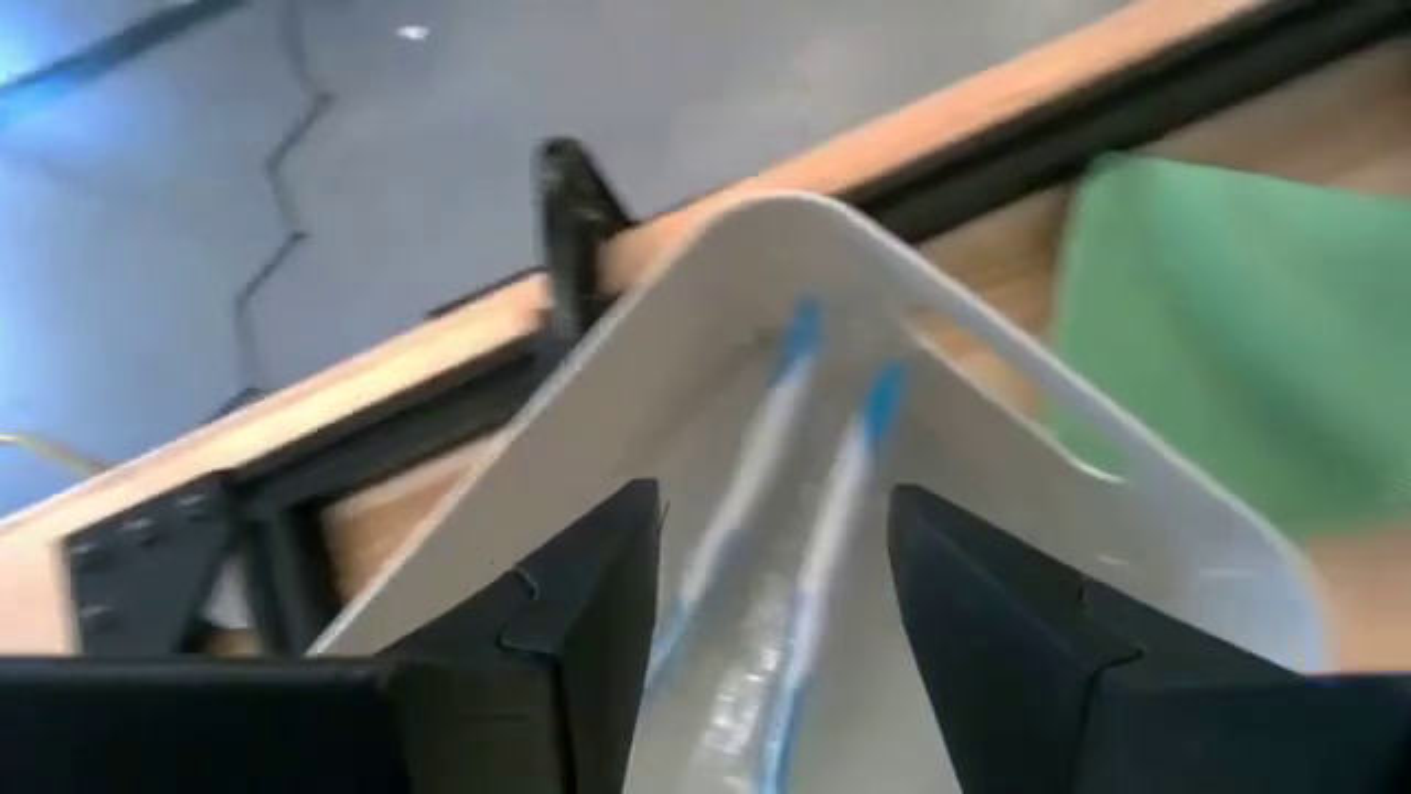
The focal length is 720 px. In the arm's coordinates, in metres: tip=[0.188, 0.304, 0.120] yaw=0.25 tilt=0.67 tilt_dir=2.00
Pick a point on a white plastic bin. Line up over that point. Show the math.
White plastic bin: pixel (644, 406)
Spot straight below the gripper: (793, 568)
Offset right in the picture: about -0.032 m
Offset up in the picture: about 0.035 m
Picture right, in the arm's axes = (cos(yaw), sin(yaw)) = (cos(0.25), sin(0.25)) = (0.969, 0.247)
Picture up, in the arm's axes = (-sin(yaw), cos(yaw)) = (-0.247, 0.969)
Move = offset right * picture right + offset up * picture up = -0.032 * (0.969, 0.247) + 0.035 * (-0.247, 0.969) = (-0.040, 0.026) m
Goal = tip + move = (0.188, 0.304) + (-0.040, 0.026) = (0.148, 0.330) m
Length of the move = sqrt((-0.040)^2 + 0.026^2) = 0.048 m
Lined up to begin with (within 0.02 m)? 0.048 >= 0.02, so no
